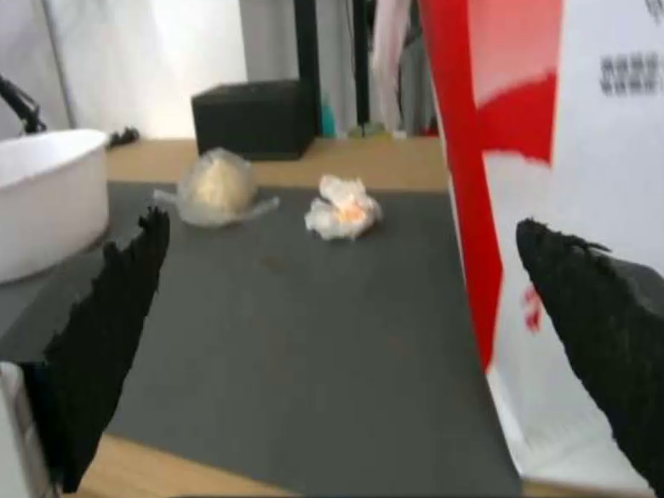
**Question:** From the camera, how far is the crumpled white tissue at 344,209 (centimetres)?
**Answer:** ~48.2 centimetres.

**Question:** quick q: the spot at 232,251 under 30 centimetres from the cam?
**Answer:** No.

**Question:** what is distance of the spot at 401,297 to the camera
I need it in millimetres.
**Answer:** ~381 millimetres.

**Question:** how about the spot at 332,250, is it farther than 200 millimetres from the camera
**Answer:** Yes.

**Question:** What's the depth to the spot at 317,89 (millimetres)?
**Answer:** ~969 millimetres.

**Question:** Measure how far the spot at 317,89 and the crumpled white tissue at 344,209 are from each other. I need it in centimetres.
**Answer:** ~55.0 centimetres.

